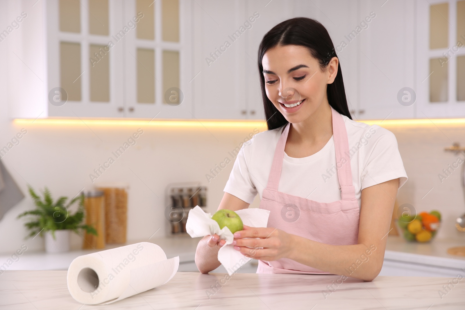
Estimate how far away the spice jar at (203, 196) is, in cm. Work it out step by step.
Edges: (202, 186), (202, 206)
Actual size ≈ 13.2 cm
Apparent size = 206 - 186 = 20 px
Focal length ≈ 420 px
Distance from the camera = focal length · actual size / apparent size = 420 · 13.2 / 20 = 277.2 cm
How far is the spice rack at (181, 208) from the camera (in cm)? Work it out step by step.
Edges: (185, 182), (185, 232)
Actual size ≈ 31.7 cm
Apparent size = 232 - 182 = 50 px
Distance from the camera = focal length · actual size / apparent size = 420 · 31.7 / 50 = 266.3 cm
